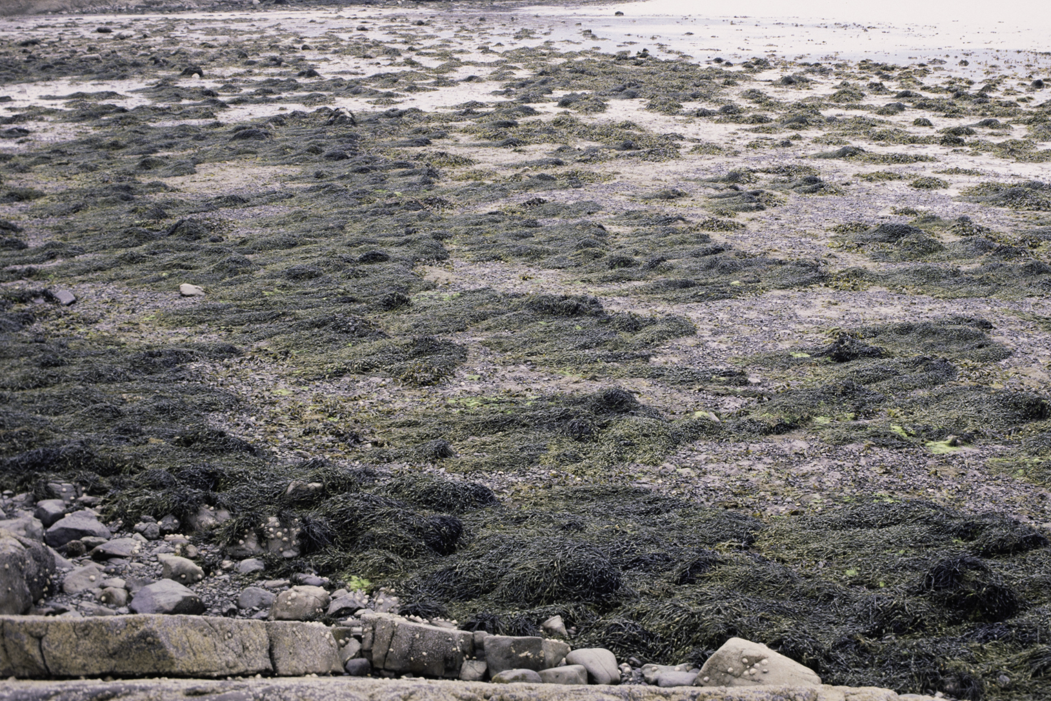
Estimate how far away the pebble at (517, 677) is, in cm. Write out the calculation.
Edge pixels: (491, 678), (541, 677)
Physical span ≈ 21.6 cm
Span in pixels = √((541 − 491)² + (678 − 677)²) = 50 px
Focal length ≈ 880 px
Distance from the camera = focal length × physical span / span in pixels = 880 × 21.6 / 50 = 380.2 cm
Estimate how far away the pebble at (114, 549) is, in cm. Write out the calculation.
Edge pixels: (91, 551), (138, 546)
Physical span ≈ 26.3 cm
Span in pixels = √((138 − 91)² + (551 − 546)²) = 47 px
Distance from the camera = focal length × physical span / span in pixels = 880 × 26.3 / 47 = 492.4 cm
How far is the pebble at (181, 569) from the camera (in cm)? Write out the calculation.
Edge pixels: (158, 558), (205, 575)
Physical span ≈ 26.8 cm
Span in pixels = √((205 − 158)² + (575 − 558)²) = 50 px
Distance from the camera = focal length × physical span / span in pixels = 880 × 26.8 / 50 = 471.7 cm
